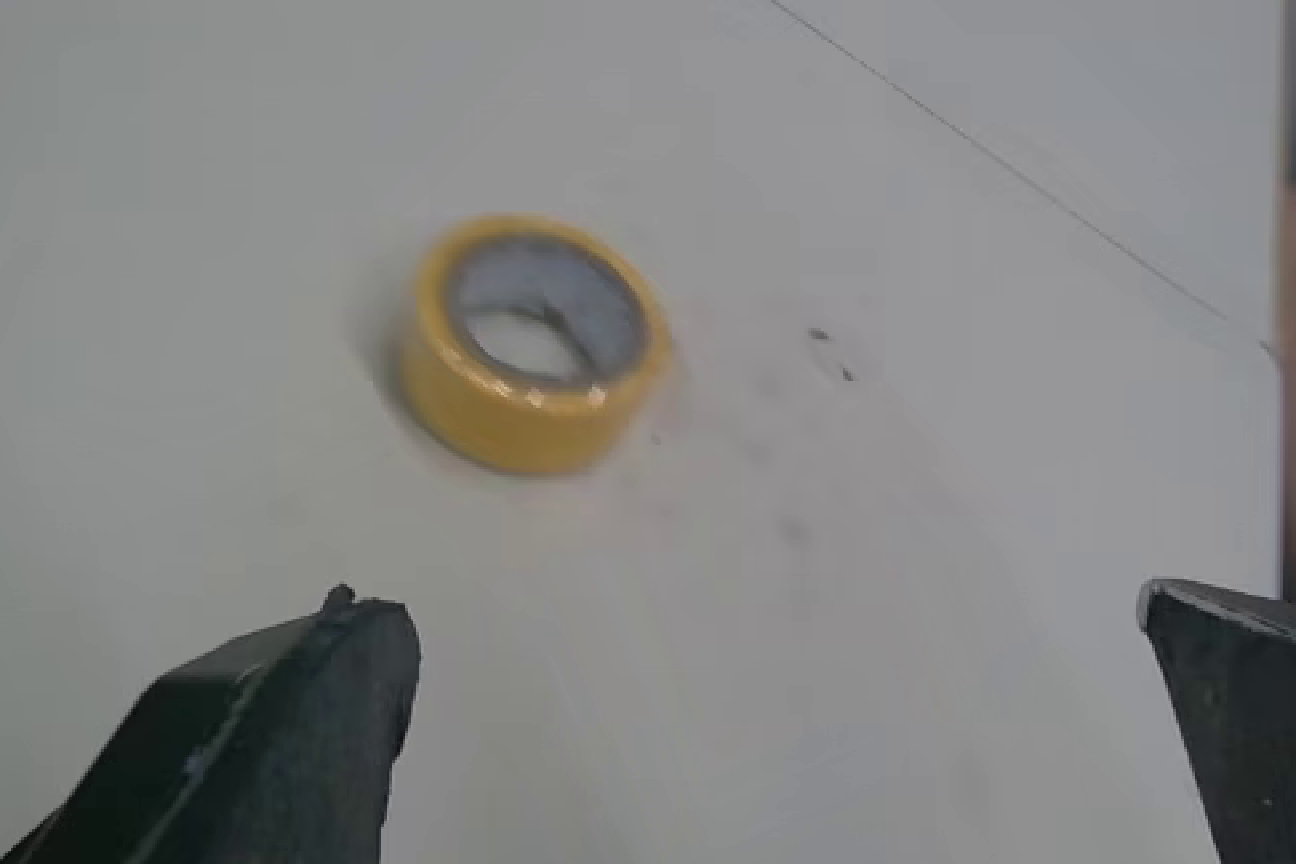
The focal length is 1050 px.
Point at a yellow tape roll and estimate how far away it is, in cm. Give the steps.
Location: (510, 417)
Opposite edges: (417, 290), (641, 402)
Apparent size = sqrt((641 - 417)**2 + (402 - 290)**2) = 250 px
Real size ~ 4.2 cm
Depth = focal length * real size / apparent size = 1050 * 4.2 / 250 = 17.6 cm
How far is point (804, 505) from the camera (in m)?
0.204
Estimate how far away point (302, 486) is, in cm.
16.0
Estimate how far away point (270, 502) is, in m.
0.157
